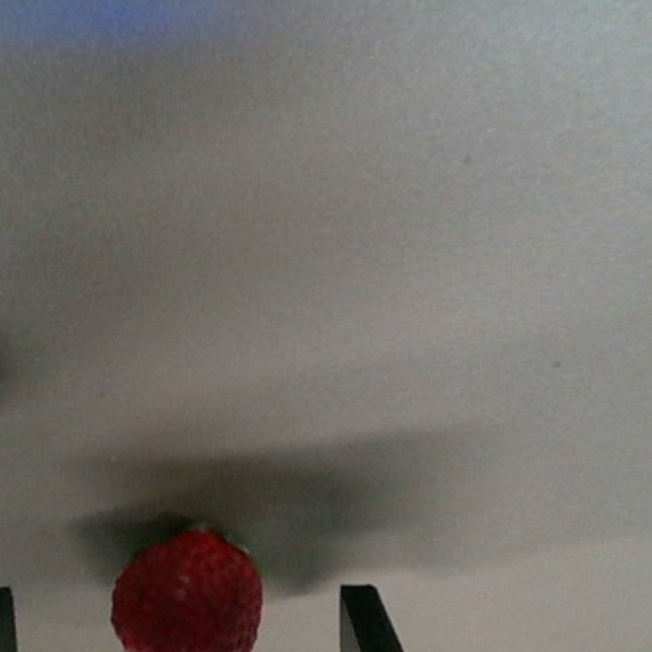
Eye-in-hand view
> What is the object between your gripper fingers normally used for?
It is normally eaten as food, either fresh or in desserts.
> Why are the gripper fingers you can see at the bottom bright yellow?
They aren't yellow; they look black.
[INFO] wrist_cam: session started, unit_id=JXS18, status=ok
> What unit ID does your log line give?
JXS18
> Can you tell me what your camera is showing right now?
A red strawberry sits near the bottom of the view between two dark gripper fingers, on a plain greyish surface with shadows and a blurry blue patch at the top left.
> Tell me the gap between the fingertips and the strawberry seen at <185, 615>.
0.017 meters.
